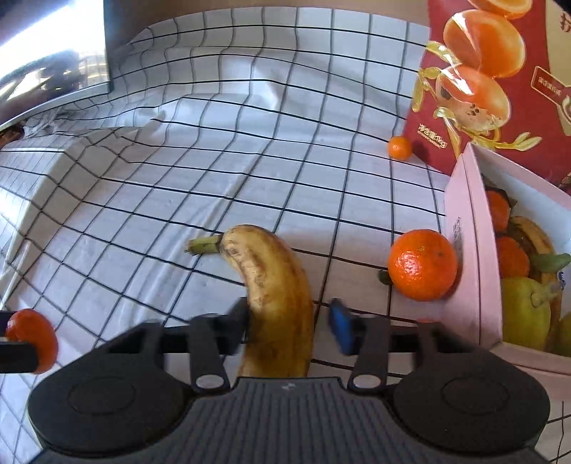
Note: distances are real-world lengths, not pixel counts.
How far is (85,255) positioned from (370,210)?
0.861ft

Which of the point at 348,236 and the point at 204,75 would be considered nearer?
the point at 348,236

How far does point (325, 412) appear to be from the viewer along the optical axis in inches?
1.87

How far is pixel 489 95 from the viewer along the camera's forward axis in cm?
17.2

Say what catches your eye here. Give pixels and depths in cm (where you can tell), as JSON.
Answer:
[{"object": "pink box", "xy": [464, 250], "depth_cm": 15.3}, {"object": "banana", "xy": [275, 278], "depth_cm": 14.2}, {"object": "red carton", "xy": [500, 89]}, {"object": "small orange", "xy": [400, 147], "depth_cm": 26.5}]

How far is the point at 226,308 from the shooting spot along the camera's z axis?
0.545 feet

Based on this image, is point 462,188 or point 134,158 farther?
point 134,158

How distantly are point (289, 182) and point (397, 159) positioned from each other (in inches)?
5.12

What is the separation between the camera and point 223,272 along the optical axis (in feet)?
0.60

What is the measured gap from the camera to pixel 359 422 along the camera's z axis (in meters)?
0.04

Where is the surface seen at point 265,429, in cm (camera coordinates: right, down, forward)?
(-0.5, 3.7, 4.3)

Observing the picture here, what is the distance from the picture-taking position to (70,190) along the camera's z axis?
0.768ft

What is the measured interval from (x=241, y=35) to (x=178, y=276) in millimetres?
329

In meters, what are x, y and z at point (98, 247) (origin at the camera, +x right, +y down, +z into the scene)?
(-0.173, 0.006, 0.196)

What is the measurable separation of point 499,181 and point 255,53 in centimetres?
31.9

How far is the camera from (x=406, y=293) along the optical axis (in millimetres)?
153

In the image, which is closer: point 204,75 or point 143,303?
point 143,303

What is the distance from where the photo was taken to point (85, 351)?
0.14 m
